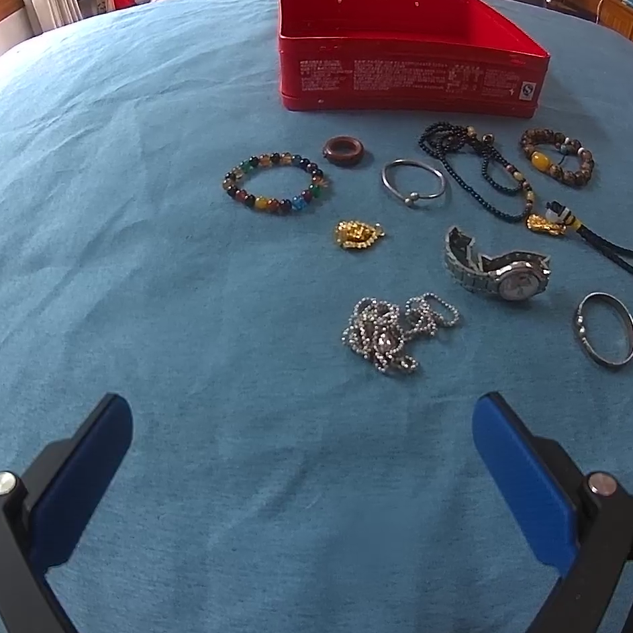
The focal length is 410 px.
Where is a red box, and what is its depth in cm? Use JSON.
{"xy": [354, 45], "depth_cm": 29.0}
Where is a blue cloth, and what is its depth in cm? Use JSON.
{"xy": [302, 520], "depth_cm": 16.0}
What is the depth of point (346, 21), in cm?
46.1
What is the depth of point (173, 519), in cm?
15.9
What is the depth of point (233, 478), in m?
0.171
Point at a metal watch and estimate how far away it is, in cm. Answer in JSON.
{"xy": [515, 275], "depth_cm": 20.5}
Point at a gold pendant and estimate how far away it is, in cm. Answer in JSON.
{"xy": [351, 235], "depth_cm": 24.7}
